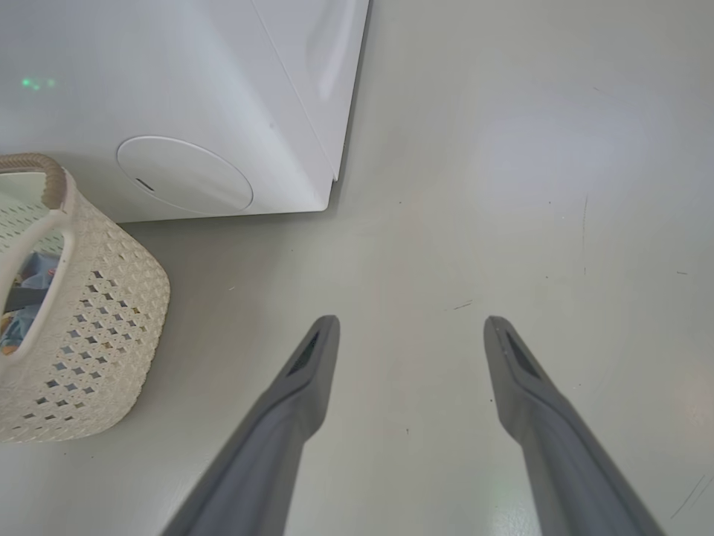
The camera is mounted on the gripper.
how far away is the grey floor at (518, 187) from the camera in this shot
33.7 cm
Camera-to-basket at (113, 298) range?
31.4 cm
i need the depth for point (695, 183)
28.7 cm
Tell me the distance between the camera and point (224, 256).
40.4 cm
